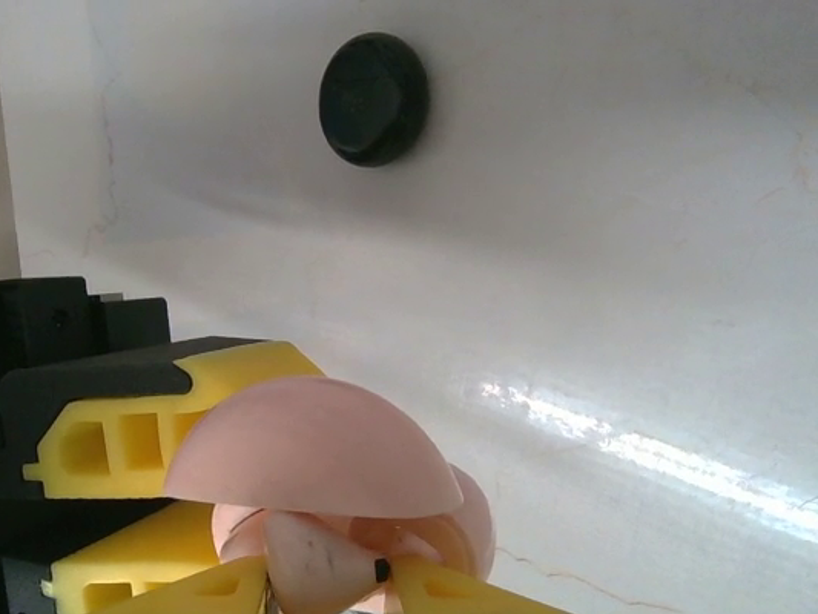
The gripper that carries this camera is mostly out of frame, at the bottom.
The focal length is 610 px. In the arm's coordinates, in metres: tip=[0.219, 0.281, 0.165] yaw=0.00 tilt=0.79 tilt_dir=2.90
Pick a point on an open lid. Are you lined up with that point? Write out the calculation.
Open lid: at (313, 445)
Going straight down, the gripper lands at: (655, 374)
Error right in the image ≈ 0.002 m
Error up in the image ≈ 0.026 m, ignoring height (the point only appears below the landing spot because of the viewpoint)
Image right, in the arm's axes = (cos(yaw), sin(yaw)) = (cos(0.00), sin(0.00)) = (1.000, 0.000)
Image up, in the arm's axes = (-sin(yaw), cos(yaw)) = (0.000, 1.000)
Move = error right · image right + error up · image up = 0.002 · (1.000, 0.000) + 0.026 · (0.000, 1.000) = (0.002, 0.026) m
Goal = tip + move = (0.219, 0.281) + (0.002, 0.026) = (0.221, 0.307) m
Length of the move = √(0.002² + 0.026²) = 0.026 m
Lined up (within 0.02 m)? 0.026 ≥ 0.02, so no
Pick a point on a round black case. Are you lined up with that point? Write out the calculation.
Round black case: at (373, 95)
Going straight down, the gripper lands at: (655, 374)
Error right in the image ≈ -0.107 m
Error up in the image ≈ 0.091 m
Image right, in the arm's axes = (cos(yaw), sin(yaw)) = (cos(0.00), sin(0.00)) = (1.000, 0.000)
Image up, in the arm's axes = (-sin(yaw), cos(yaw)) = (0.000, 1.000)
Move = error right · image right + error up · image up = -0.107 · (1.000, 0.000) + 0.091 · (0.000, 1.000) = (-0.107, 0.091) m
Goal = tip + move = (0.219, 0.281) + (-0.107, 0.091) = (0.112, 0.372) m
Length of the move = √((-0.107)² + 0.091²) = 0.140 m
Lined up (within 0.02 m)? 0.140 ≥ 0.02, so no
